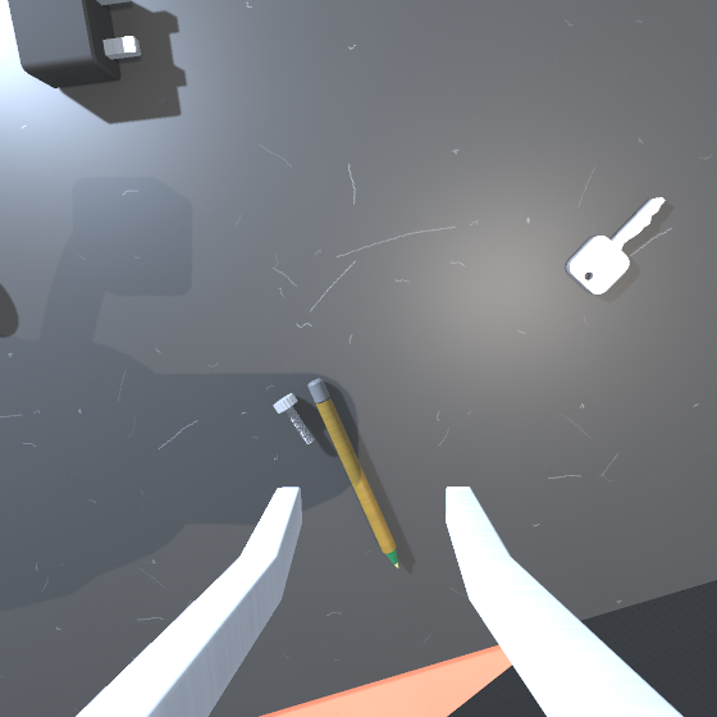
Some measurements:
Would a move to the left bring the gripper in line with the bolt @ <293, 415>?
Answer: yes
How far must I translate sideways so my jaws align with the pen @ <354, 467>?
Answer: 9 millimeters left
Need to know: does aligning with the key @ <608, 252> require a leftward move of the jaws?
Answer: no
